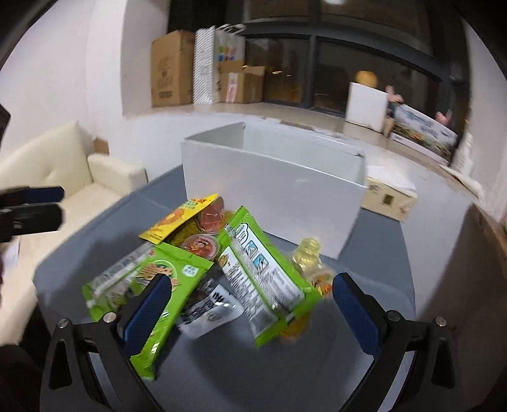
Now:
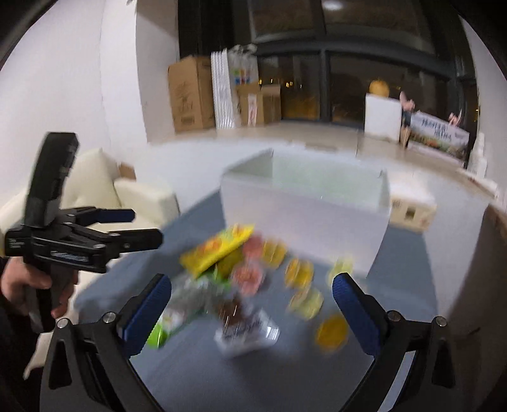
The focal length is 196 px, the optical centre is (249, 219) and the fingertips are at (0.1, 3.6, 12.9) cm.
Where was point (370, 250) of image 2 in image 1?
[340, 230]
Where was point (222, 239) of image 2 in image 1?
[185, 209]
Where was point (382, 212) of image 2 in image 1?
[357, 184]
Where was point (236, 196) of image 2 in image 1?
[198, 159]
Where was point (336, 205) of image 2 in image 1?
[308, 171]
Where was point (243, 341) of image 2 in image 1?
[202, 320]
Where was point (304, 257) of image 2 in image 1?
[269, 232]
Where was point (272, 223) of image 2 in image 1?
[238, 196]
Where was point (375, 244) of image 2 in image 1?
[347, 224]
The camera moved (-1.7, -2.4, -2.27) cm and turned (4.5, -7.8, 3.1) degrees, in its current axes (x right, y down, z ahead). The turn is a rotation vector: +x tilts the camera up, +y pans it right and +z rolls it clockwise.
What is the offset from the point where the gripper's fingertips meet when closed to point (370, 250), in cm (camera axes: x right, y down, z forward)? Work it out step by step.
In image 1: (340, 230)
Lens distortion: too large to triangulate
Estimated depth ≈ 24.0 cm
Right of the camera ≈ 17.3 cm
Down from the camera ≈ 4.6 cm
Offset = (right, down, depth) − fingertips = (17.3, 4.6, 24.0) − (0.1, 3.6, 12.9) = (17.2, 1.0, 11.1) cm
Is that point where the fingertips would close? no
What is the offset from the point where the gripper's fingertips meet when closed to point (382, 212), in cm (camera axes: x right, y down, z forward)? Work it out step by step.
In image 1: (357, 184)
Lens distortion: too large to triangulate
Estimated depth ≈ 20.5 cm
Right of the camera ≈ 16.7 cm
Down from the camera ≈ -0.9 cm
Offset = (right, down, depth) − fingertips = (16.7, -0.9, 20.5) − (0.1, 3.6, 12.9) = (16.6, -4.5, 7.6) cm
Is that point where the fingertips would close? no
